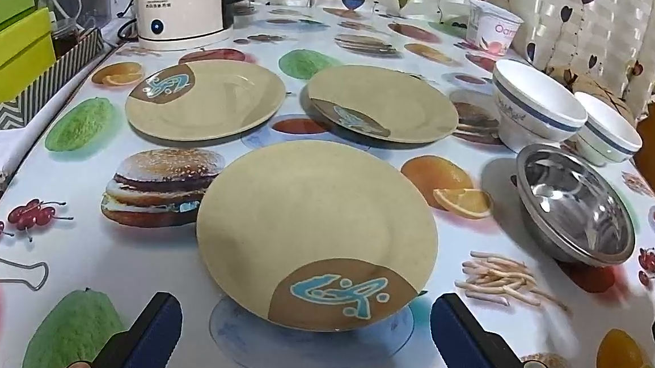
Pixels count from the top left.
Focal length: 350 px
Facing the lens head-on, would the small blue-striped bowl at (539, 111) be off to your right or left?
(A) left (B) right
(A) left
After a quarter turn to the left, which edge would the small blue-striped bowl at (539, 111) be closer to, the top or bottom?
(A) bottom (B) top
(B) top
